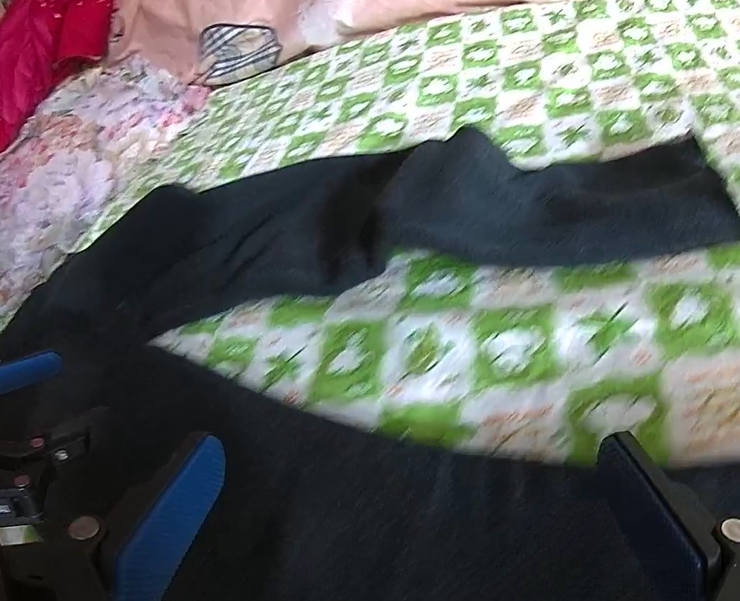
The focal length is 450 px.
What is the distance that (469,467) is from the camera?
0.152m

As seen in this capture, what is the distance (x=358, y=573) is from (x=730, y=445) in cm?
13.9

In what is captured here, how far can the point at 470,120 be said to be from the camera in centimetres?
33.7

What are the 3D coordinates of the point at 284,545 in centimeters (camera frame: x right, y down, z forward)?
(-3.6, 9.6, 15.5)

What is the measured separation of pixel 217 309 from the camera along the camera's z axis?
28.7cm

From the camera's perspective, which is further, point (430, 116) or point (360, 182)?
point (430, 116)

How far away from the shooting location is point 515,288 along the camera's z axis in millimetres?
208

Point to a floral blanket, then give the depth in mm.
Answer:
(76, 170), 520 mm

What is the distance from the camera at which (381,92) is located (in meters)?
0.402

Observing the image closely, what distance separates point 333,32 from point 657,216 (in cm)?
44.9

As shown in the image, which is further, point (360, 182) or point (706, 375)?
point (360, 182)

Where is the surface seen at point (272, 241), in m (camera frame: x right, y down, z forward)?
(-0.068, -0.041, 0.302)

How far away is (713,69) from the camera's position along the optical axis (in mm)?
257

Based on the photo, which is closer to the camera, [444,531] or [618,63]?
[444,531]

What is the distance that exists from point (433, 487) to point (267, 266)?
18.1 cm

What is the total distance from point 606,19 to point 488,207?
305mm

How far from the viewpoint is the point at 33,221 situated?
1.592ft

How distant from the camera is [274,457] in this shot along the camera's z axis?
184 millimetres
